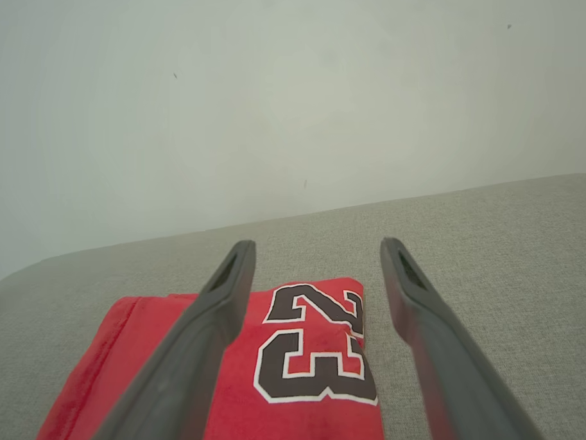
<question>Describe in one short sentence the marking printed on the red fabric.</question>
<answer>It has the number 23 in black block digits with white outlines.</answer>
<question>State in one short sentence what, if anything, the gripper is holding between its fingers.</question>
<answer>The gripper's fingers are open and hold nothing between them.</answer>
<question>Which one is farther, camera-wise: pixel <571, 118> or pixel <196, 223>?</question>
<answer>pixel <196, 223></answer>
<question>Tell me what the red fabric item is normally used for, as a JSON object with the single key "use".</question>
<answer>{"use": "being worn as clothing"}</answer>
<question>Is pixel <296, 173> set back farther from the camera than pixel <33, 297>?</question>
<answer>yes</answer>
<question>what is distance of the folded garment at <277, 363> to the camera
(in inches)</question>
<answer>7.9 inches</answer>
